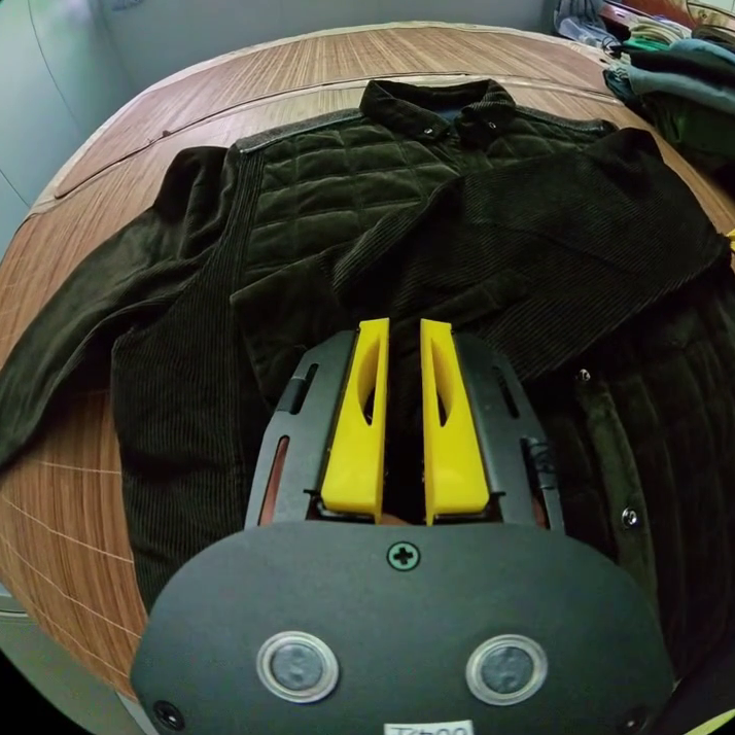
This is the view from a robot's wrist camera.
depth of point <248, 470>:
16.1 cm
farther item, point <654, 380> vs point <221, 208>:
point <221, 208>
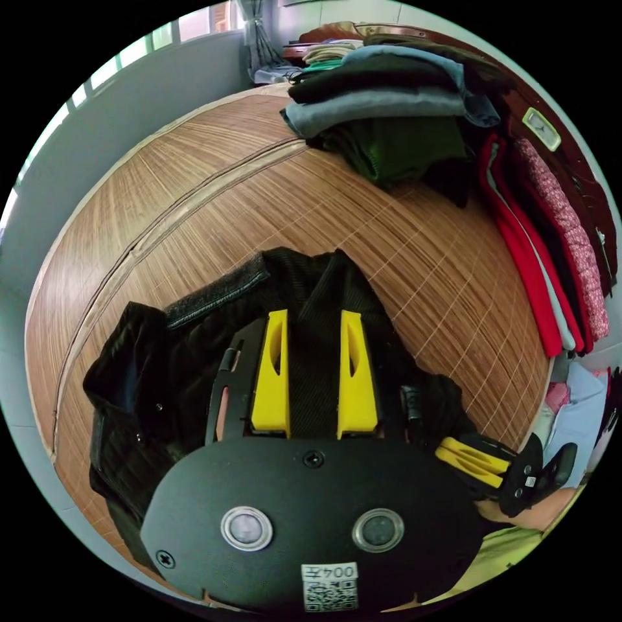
depth of point <292, 258>:
20.2 cm
farther item, point <229, 317> vs point <172, 181>:
point <172, 181>
